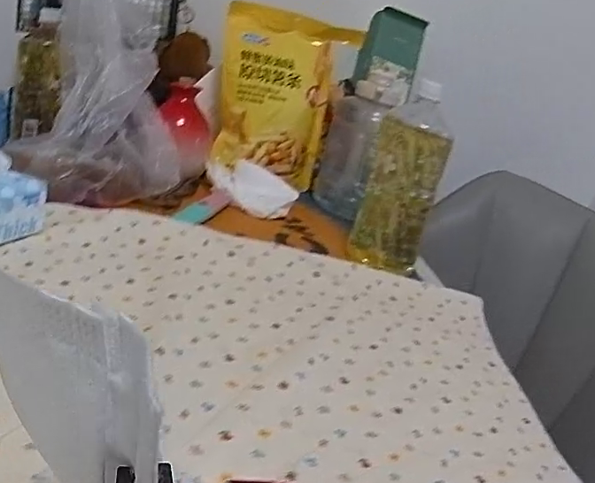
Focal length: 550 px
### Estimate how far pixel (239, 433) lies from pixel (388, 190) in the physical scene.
Roughly 38.4 centimeters.

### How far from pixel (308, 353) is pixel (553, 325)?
Roughly 53.3 centimeters.

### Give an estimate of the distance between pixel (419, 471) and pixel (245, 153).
Roughly 56.1 centimeters.

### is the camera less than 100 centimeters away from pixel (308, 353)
Yes.

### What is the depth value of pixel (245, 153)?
Roughly 78.7 centimeters.

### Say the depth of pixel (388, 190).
Roughly 61.6 centimeters.

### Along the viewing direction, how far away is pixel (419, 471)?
Roughly 31.8 centimeters.

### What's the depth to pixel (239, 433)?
Roughly 29.9 centimeters.

